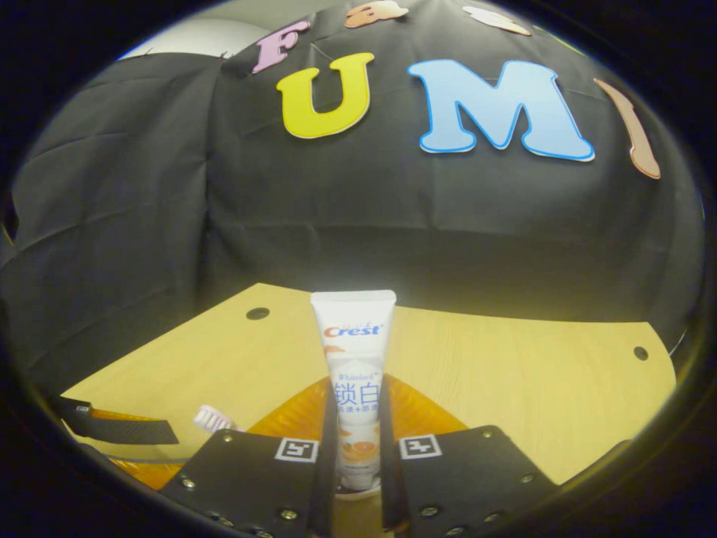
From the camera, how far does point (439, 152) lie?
0.403m

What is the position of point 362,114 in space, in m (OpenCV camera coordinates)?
(0.011, -0.404, 0.447)

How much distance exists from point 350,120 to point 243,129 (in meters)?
0.397

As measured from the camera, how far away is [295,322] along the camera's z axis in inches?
17.80

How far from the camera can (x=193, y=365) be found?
0.298 meters

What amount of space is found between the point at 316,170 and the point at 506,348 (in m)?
0.592

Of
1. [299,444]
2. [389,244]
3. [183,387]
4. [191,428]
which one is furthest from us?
[389,244]

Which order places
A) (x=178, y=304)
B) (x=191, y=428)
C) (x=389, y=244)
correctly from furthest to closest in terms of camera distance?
(x=178, y=304) > (x=389, y=244) > (x=191, y=428)

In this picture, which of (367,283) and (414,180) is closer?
(414,180)

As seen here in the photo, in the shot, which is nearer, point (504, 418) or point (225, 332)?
point (504, 418)

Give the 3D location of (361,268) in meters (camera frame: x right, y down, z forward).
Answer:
(0.008, -0.001, 0.563)

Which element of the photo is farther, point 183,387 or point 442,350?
point 442,350

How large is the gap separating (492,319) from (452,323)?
8.8 centimetres

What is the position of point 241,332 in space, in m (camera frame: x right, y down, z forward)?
(-0.227, 0.138, 0.412)

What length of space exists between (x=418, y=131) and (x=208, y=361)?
0.627 m

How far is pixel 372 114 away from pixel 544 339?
0.632 metres

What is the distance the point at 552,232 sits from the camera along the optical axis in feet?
1.087

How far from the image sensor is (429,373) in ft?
1.003

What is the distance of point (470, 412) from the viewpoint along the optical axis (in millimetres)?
221

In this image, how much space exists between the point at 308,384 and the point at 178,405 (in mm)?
199

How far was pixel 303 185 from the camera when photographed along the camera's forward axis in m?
0.569

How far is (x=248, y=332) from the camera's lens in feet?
1.349

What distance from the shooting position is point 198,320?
443 millimetres
